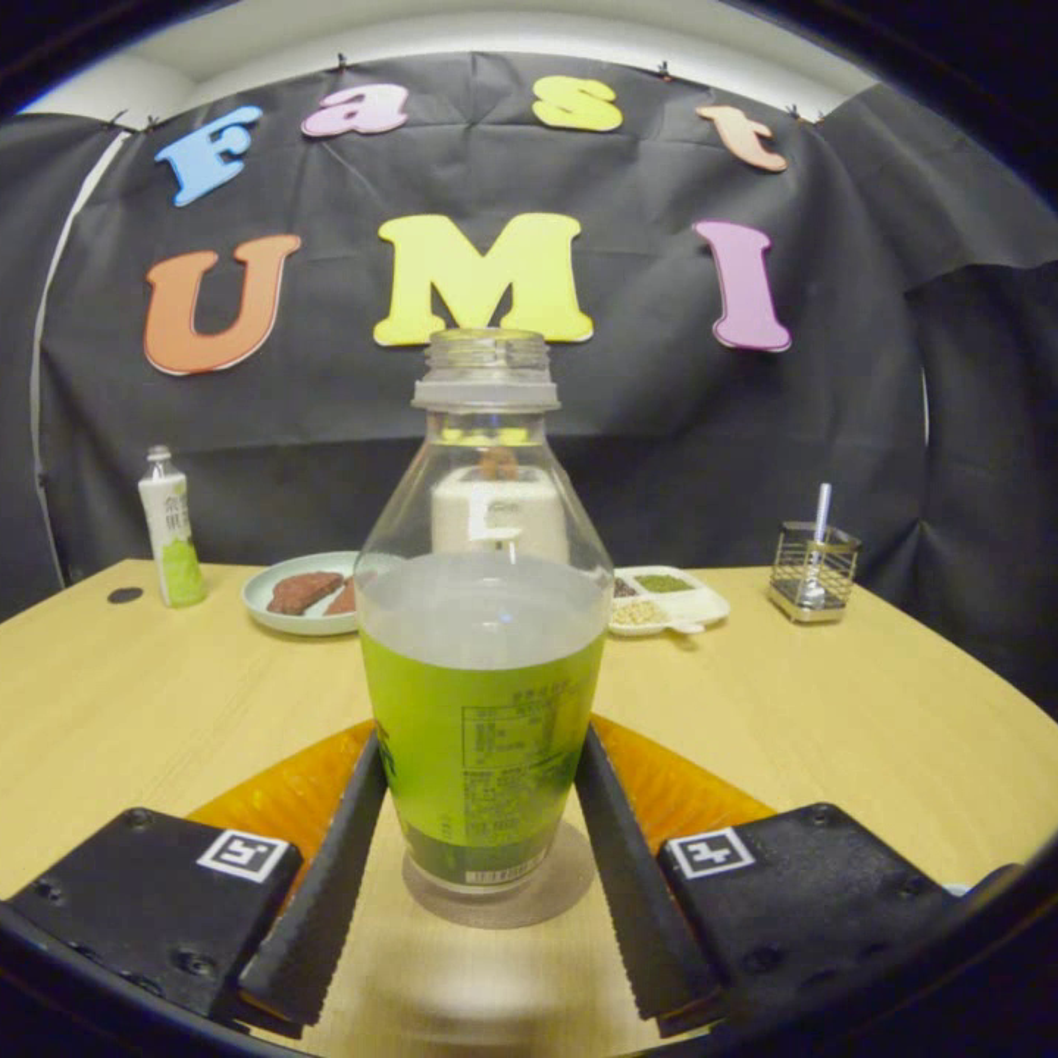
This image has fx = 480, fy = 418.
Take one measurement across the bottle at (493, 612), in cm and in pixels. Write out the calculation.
Real size ≈ 5.6 cm
Edge pixels: (359, 612), (607, 612)
Apparent size = 607 - 359 = 248 px
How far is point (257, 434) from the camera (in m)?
0.652
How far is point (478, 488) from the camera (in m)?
0.102
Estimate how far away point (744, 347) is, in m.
0.622
